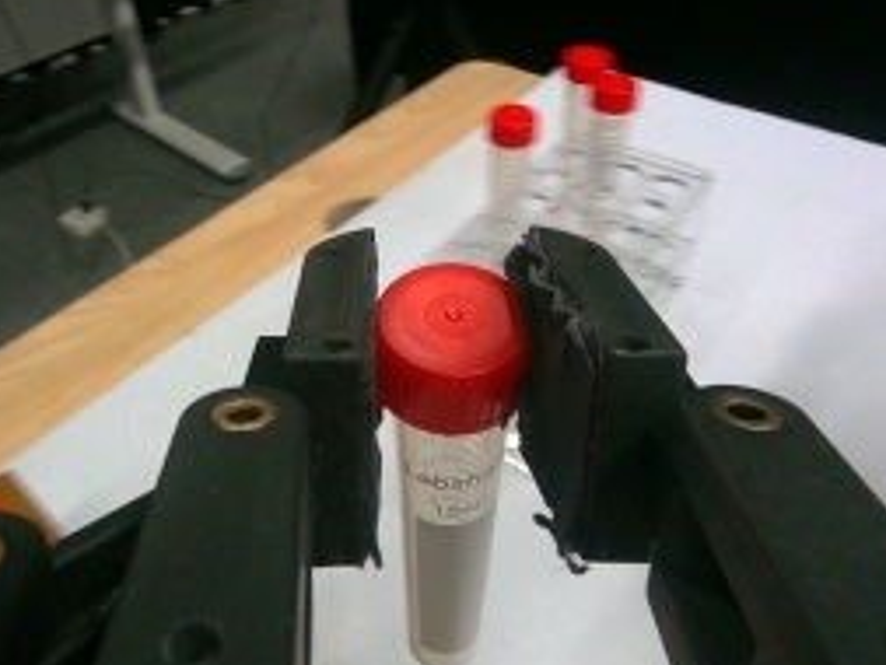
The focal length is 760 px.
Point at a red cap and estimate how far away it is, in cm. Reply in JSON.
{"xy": [453, 348], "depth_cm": 8.1}
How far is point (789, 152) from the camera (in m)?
0.507
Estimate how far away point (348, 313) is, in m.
0.081
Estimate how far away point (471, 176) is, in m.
0.511
